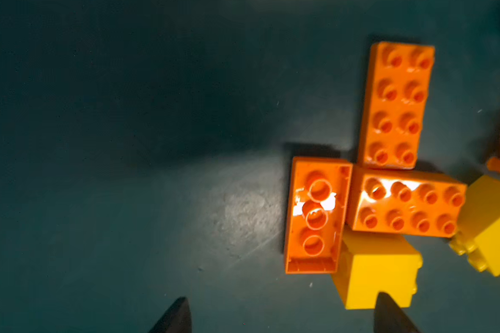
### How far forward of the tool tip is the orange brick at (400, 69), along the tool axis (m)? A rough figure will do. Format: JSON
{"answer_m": 0.09}

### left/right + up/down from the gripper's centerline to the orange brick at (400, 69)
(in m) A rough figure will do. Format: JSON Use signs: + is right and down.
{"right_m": 0.07, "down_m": -0.05}

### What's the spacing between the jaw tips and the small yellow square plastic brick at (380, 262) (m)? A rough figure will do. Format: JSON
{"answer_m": 0.08}

